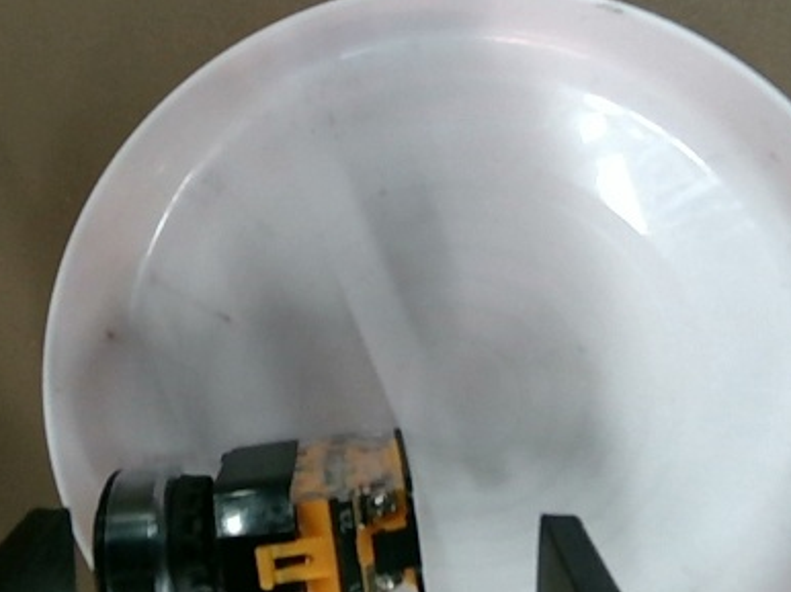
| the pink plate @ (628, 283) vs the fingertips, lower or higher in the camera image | higher |
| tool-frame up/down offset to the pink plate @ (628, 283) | 4.9 centimetres up |
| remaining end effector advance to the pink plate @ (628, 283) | 1.7 centimetres |
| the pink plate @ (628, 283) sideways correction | 6.9 centimetres to the right |
